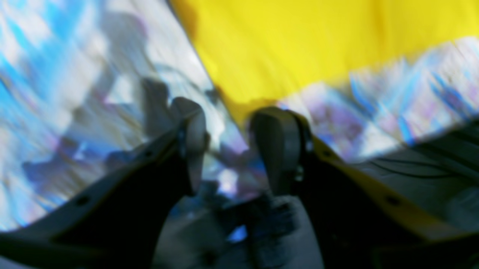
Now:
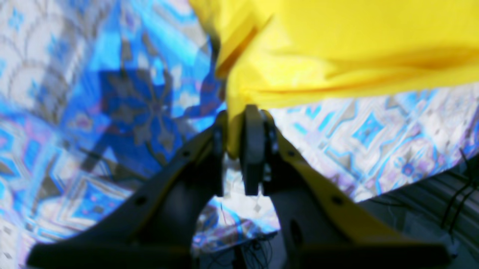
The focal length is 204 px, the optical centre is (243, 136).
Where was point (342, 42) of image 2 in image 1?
out of view
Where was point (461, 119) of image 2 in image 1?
out of view
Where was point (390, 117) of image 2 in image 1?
out of view
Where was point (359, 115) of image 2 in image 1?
out of view
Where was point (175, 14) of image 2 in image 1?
out of view
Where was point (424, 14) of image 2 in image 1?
out of view
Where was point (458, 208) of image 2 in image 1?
out of view
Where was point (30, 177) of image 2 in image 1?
out of view
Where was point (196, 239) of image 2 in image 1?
hidden
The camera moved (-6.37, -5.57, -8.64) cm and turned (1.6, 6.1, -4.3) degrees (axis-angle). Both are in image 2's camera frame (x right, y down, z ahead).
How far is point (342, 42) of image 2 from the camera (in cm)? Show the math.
Same point in image 1: out of view, so can't triangulate
Estimated depth: about 14.9 cm
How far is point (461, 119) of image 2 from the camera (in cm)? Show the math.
Same point in image 1: out of view, so can't triangulate
Estimated depth: about 23.1 cm
